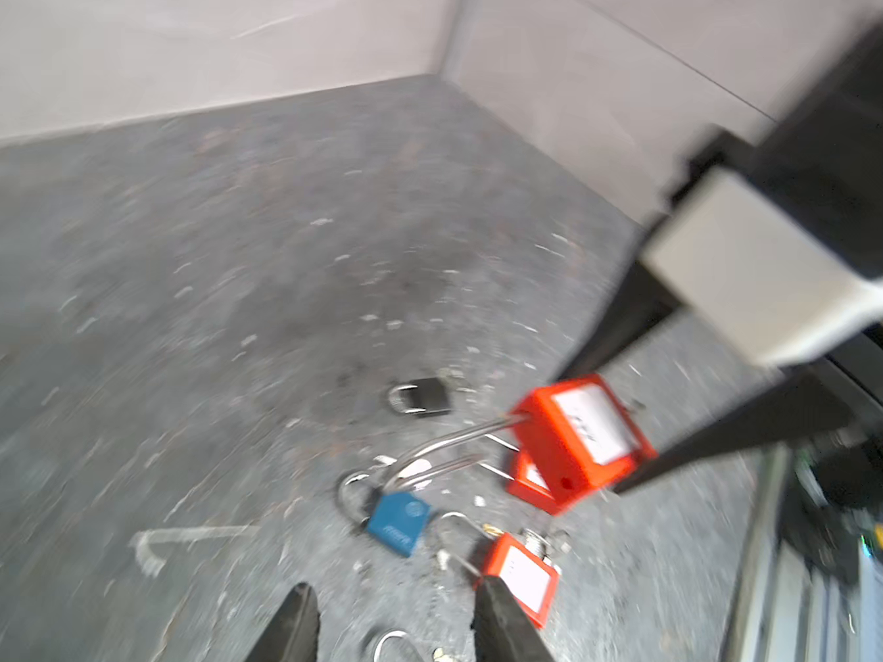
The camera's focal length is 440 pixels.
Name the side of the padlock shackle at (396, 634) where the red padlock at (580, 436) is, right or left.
right
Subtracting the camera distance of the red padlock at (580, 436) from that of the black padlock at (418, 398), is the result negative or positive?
positive
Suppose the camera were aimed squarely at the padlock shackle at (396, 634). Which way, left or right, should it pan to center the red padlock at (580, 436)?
right
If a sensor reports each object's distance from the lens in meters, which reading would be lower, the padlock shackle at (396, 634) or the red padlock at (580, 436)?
the red padlock
